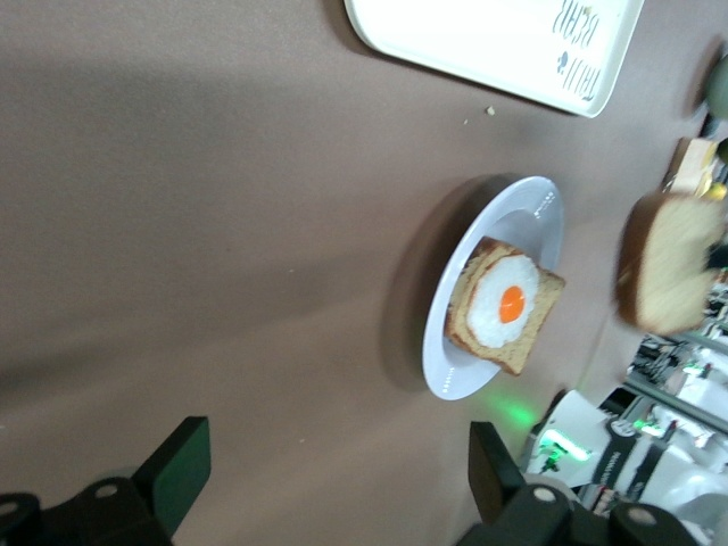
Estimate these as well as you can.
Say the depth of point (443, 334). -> 39.8 cm.
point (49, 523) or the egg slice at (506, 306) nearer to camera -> Point (49, 523).
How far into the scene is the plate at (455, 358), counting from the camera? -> 41.4 cm.
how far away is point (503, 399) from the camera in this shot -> 62.7 cm.
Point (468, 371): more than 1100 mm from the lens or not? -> No.
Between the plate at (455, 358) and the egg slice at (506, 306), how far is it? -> 6.8 cm.
